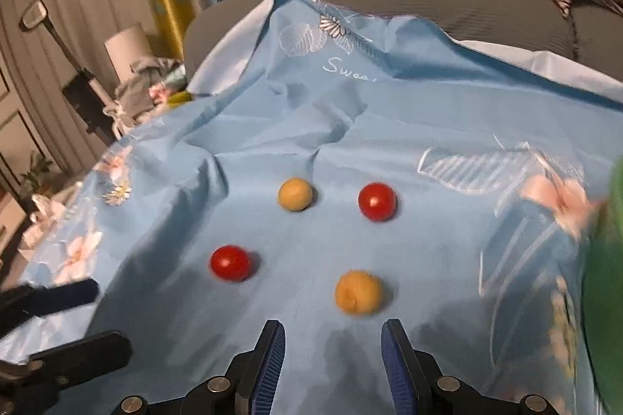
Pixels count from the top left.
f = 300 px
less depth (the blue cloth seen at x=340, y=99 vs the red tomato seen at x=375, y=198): The red tomato.
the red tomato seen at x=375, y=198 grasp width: 1.1 inches.
